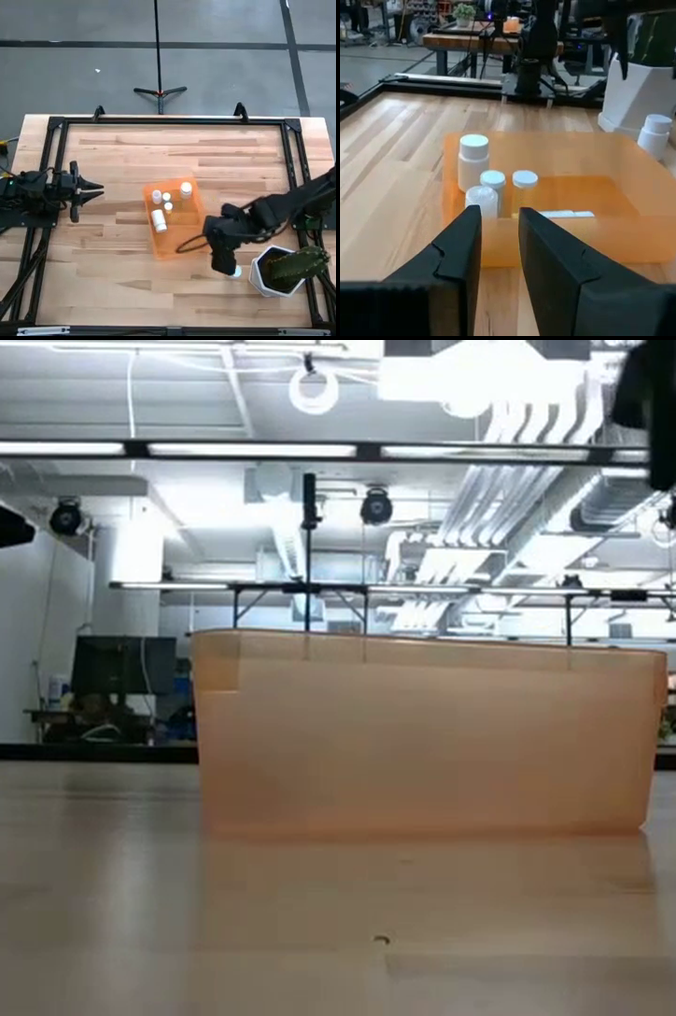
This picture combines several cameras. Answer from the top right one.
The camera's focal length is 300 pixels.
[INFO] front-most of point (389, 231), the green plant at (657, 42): Point (389, 231)
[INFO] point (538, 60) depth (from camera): 70.6 cm
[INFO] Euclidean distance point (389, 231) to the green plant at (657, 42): 50.4 cm
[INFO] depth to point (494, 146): 42.7 cm
